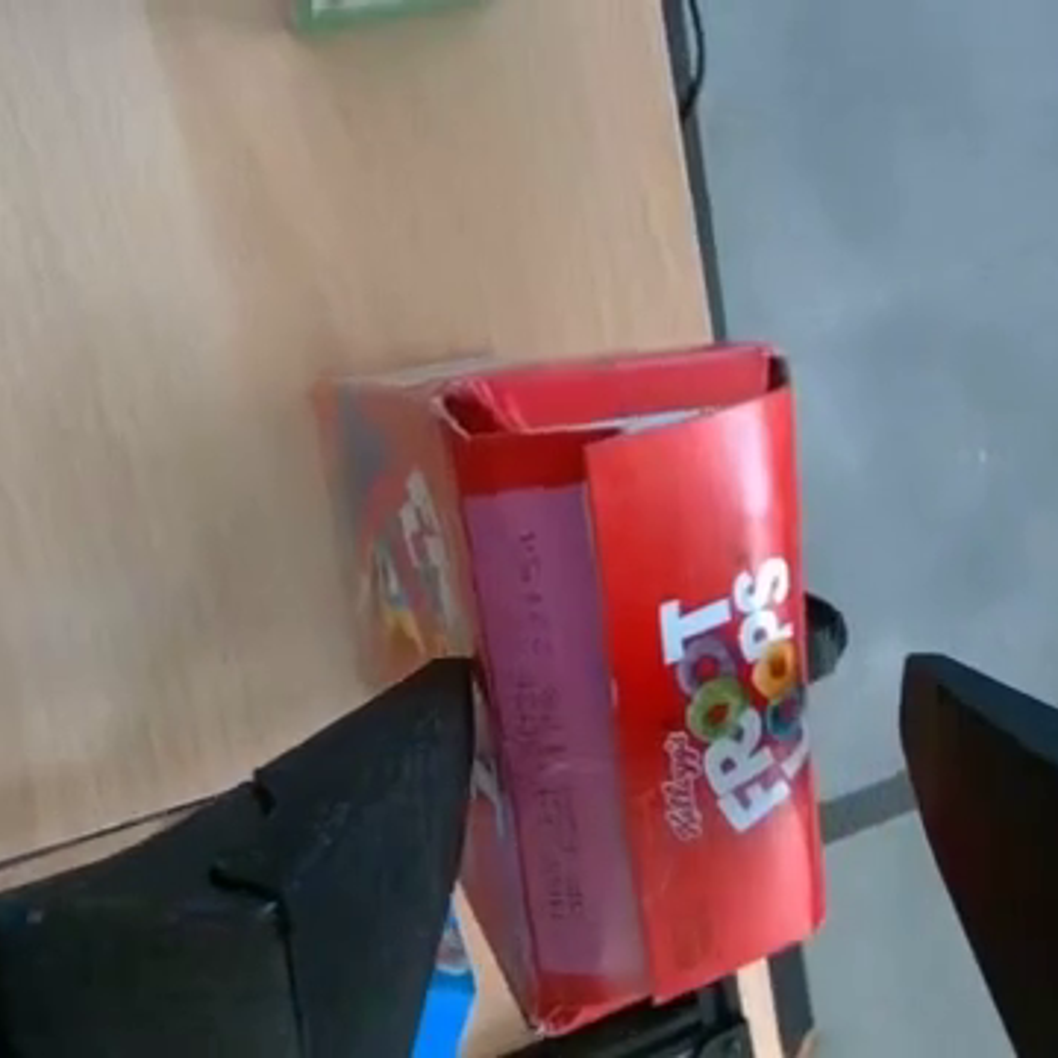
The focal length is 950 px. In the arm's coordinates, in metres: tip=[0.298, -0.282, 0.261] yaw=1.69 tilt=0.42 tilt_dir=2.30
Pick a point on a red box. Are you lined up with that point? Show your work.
Red box: at (568, 495)
Going straight down, the gripper lands at: (700, 690)
Error right in the picture ≈ -0.017 m
Error up in the picture ≈ 0.024 m
Picture right, in the arm's axes = (cos(yaw), sin(yaw)) = (cos(1.69), sin(1.69)) = (-0.119, 0.993)
Picture up, in the arm's axes = (-sin(yaw), cos(yaw)) = (-0.993, -0.119)
Move = error right · picture right + error up · picture up = -0.017 · (-0.119, 0.993) + 0.024 · (-0.993, -0.119) = (-0.022, -0.020) m
Goal = tip + move = (0.298, -0.282) + (-0.022, -0.020) = (0.276, -0.302) m
Distance to move = √((-0.022)² + (-0.020)²) = 0.030 m
Lined up (within 0.02 m)? 0.030 ≥ 0.02, so no
